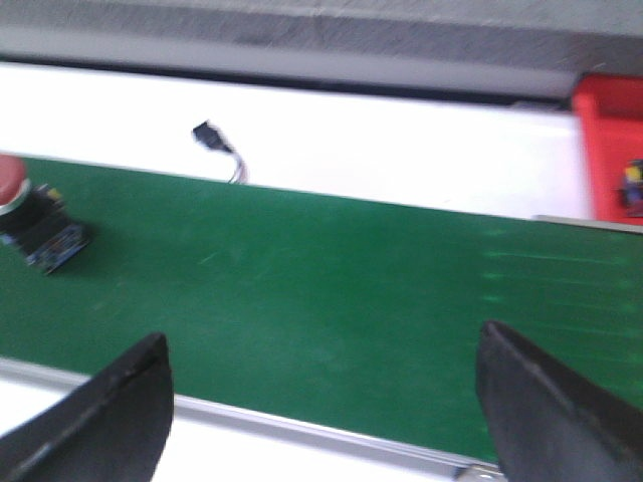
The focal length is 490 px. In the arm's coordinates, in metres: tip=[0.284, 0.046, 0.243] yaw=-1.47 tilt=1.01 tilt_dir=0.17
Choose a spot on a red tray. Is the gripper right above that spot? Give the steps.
Red tray: pixel (608, 145)
Spot straight below the gripper: below the image
Gap right in the image ≈ 0.221 m
Gap up in the image ≈ 0.259 m
Image right, in the arm's axes = (cos(yaw), sin(yaw)) = (cos(-1.47), sin(-1.47)) = (0.101, -0.995)
Image up, in the arm's axes = (-sin(yaw), cos(yaw)) = (0.995, 0.101)
Move = gap right × image right + gap up × image up = 0.221 × (0.101, -0.995) + 0.259 × (0.995, 0.101) = (0.280, -0.194) m
New position = tip + move = (0.284, 0.046) + (0.280, -0.194) = (0.564, -0.148) m
Length of the move = √(0.280² + (-0.194)²) = 0.341 m
Lined up (within 0.02 m)? 0.341 ≥ 0.02, so no
